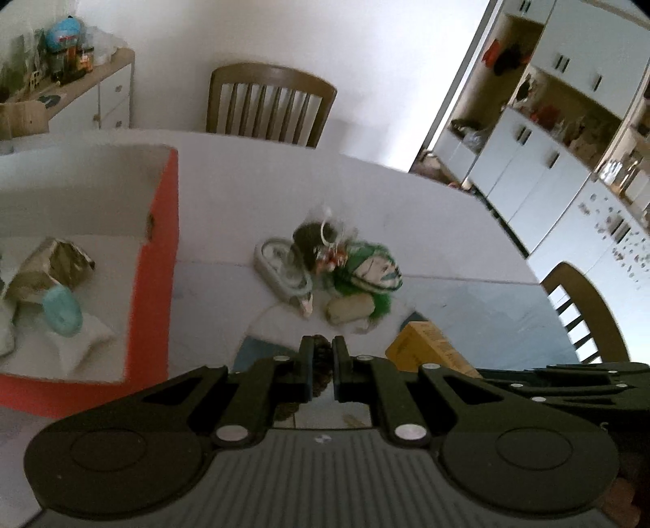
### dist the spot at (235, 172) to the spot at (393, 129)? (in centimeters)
roughly 102.2 cm

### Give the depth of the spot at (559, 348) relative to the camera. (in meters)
roughly 0.370 m

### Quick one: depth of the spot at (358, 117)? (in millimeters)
roughly 1142 mm

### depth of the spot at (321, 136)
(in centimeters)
roughly 117.9 cm

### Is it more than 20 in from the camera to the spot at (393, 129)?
yes

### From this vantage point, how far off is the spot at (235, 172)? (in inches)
roughly 16.3 in

